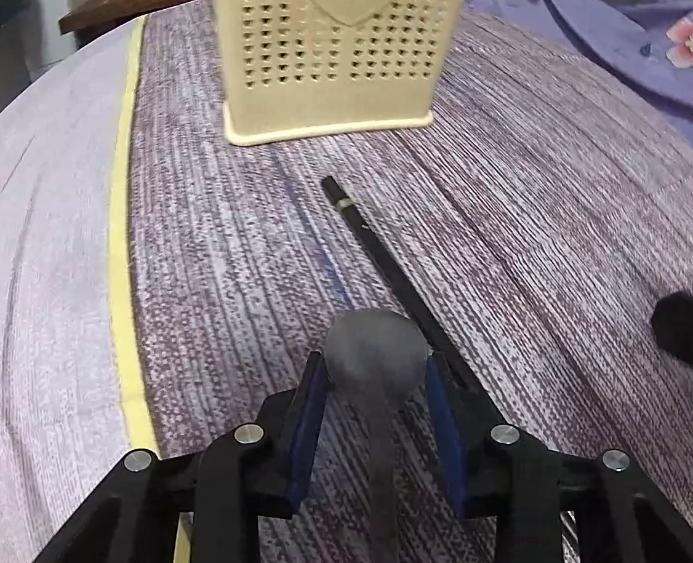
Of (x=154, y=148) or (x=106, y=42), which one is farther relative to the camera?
(x=106, y=42)

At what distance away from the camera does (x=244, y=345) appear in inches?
5.40

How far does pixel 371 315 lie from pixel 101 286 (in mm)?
121

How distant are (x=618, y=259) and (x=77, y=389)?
272mm

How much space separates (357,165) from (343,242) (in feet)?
0.181

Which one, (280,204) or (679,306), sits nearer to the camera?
(679,306)

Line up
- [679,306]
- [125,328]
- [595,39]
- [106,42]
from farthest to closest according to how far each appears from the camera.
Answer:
[595,39] → [106,42] → [125,328] → [679,306]

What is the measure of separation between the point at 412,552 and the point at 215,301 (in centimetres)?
11.8

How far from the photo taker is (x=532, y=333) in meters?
0.147

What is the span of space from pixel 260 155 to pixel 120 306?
11.1cm

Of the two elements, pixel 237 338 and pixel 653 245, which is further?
pixel 653 245

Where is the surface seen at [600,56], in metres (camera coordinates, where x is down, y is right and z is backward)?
(-0.429, 0.481, -0.508)

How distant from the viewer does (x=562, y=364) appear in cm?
13.8

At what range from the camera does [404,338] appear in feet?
0.446

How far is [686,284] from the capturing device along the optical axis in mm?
168

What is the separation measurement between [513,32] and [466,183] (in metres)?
0.394

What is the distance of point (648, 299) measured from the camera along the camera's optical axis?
0.160 meters

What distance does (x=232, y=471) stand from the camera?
0.069 meters

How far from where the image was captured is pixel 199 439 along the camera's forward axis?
0.116 metres

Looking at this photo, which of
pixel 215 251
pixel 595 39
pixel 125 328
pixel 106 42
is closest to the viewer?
pixel 125 328

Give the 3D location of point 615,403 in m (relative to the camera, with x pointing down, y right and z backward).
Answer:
(0.055, 0.114, -0.127)

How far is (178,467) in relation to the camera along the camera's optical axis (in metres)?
0.074

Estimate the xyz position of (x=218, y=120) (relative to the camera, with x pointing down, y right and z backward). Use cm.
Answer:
(-10.1, -8.4, -21.7)
